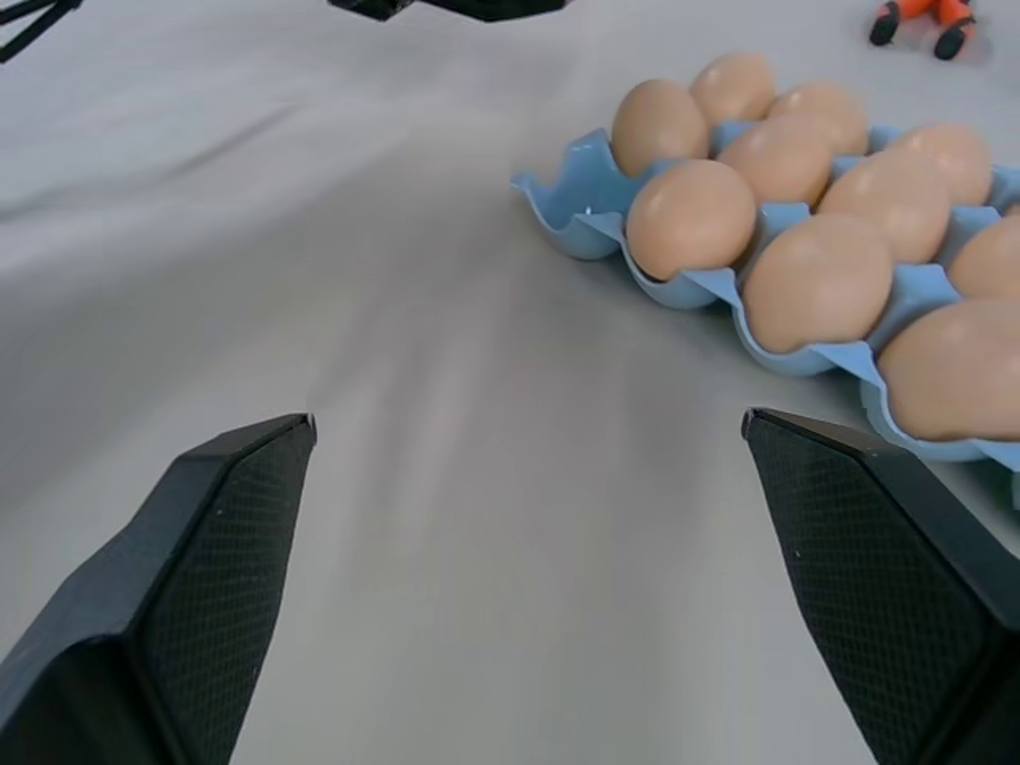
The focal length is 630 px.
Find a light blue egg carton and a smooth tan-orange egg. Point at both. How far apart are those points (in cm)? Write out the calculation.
Light blue egg carton: pixel (582, 235), depth ≈ 24.5 cm
Smooth tan-orange egg: pixel (660, 123), depth ≈ 26.4 cm
Offset across the image ≈ 6.3 cm
Depth offset = 26.4 - 24.5 = 1.9 cm
Distance = √(offset across the image² + depth offset²) = √(6.3² + 1.9²) = 6.6 cm
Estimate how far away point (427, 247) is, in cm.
26.7
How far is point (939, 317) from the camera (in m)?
0.19
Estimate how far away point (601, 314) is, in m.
0.24
